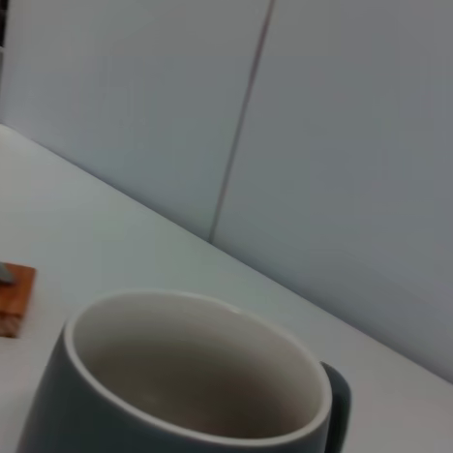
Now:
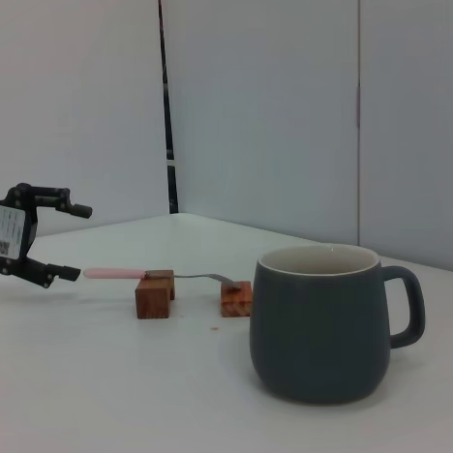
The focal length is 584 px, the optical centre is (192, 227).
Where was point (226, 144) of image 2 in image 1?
[77, 50]
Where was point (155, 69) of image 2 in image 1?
out of view
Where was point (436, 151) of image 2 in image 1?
[348, 144]
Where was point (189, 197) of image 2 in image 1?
[15, 107]
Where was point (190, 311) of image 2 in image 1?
out of view
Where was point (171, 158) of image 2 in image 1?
[4, 47]
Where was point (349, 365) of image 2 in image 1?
out of view
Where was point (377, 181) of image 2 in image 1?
[260, 161]
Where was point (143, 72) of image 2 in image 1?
out of view
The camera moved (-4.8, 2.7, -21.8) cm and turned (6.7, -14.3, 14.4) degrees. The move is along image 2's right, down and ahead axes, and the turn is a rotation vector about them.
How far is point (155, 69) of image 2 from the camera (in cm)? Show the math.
Match in image 1: out of view, so can't triangulate
Estimated depth: about 98.0 cm
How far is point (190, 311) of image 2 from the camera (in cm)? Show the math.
Match in image 1: out of view, so can't triangulate
Estimated depth: about 55.7 cm
